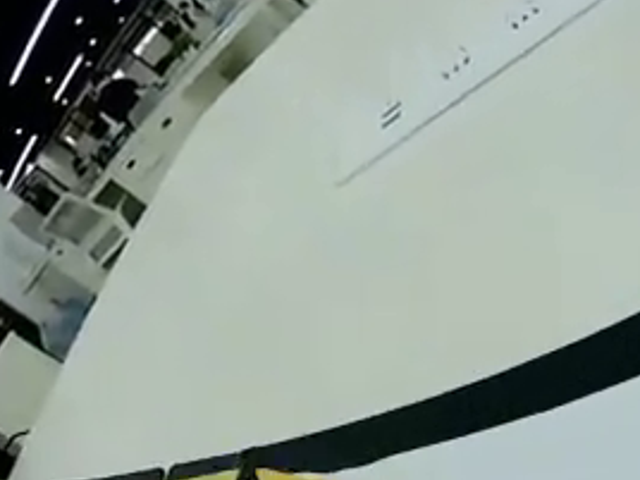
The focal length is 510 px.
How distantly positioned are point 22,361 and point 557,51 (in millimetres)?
2107

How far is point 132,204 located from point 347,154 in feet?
9.652

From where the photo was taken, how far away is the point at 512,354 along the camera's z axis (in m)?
0.116

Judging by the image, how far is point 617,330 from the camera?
0.095 metres

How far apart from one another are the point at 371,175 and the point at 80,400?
31.8 centimetres

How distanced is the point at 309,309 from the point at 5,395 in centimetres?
195.1

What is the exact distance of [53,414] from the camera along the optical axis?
1.400 feet

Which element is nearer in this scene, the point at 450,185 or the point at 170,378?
the point at 450,185

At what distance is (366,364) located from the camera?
0.157m

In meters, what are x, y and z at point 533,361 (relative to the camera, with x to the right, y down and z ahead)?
(0.051, 0.027, 0.108)

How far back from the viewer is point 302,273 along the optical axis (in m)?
0.229

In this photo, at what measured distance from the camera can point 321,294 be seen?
0.205 meters

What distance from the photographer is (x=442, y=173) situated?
0.192m

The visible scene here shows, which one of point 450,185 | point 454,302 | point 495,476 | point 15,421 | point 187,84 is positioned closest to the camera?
point 495,476

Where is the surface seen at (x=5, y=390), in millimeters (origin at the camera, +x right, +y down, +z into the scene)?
(-1214, 595, 1642)

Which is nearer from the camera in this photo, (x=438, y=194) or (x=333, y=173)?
(x=438, y=194)

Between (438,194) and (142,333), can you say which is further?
(142,333)

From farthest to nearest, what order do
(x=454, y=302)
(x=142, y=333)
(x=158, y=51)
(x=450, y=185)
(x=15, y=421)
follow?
(x=158, y=51) → (x=15, y=421) → (x=142, y=333) → (x=450, y=185) → (x=454, y=302)

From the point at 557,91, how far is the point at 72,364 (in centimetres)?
51.9

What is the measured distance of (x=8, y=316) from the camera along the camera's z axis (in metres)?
3.628

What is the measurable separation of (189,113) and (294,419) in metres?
2.411

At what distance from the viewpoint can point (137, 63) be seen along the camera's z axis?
5179 mm

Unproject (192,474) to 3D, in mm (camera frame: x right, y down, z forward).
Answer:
(-50, 96, 186)
